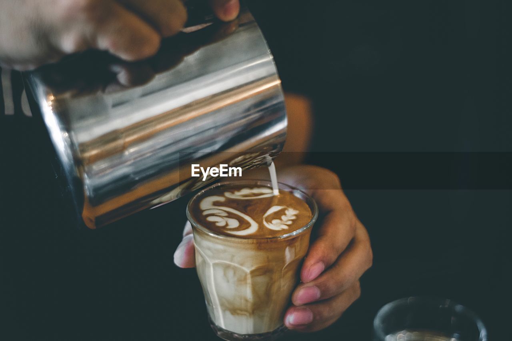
How far is the clear glass cup at pixel (250,274) away from pixel (206,124)?
A. 17.6 centimeters
B. 10.0 centimeters
B.

distance camera the clear glass cup at pixel (250,274)
A. 68.0 centimeters
B. 33.8 centimeters
B.

which one closer to camera, pixel (216,253) or pixel (251,68)?
A. pixel (251,68)
B. pixel (216,253)
A.

How far is the stainless steel milk pitcher from me, looking through this camera?
A. 27.6 centimeters
B. 53.6 centimeters
A.

distance from the stainless steel milk pitcher at pixel (159,116) to pixel (251,68)?
A. 3.0 centimeters
B. 8.4 centimeters
C. 14.2 centimeters
D. 5.0 centimeters
D.

How far away does pixel (207,101) sit from the point where this was shot?
A. 136.3 centimeters
B. 62.0 centimeters
C. 28.2 centimeters
C.

So how far away from us is pixel (206,124) in this picture?
A. 28.2 centimeters
B. 58.9 centimeters
C. 13.5 centimeters
D. 6.5 centimeters
A.

Between pixel (216,253) and pixel (207,101), how far is it?
A. 14.6 centimeters
B. 9.9 centimeters
C. 6.7 centimeters
B.

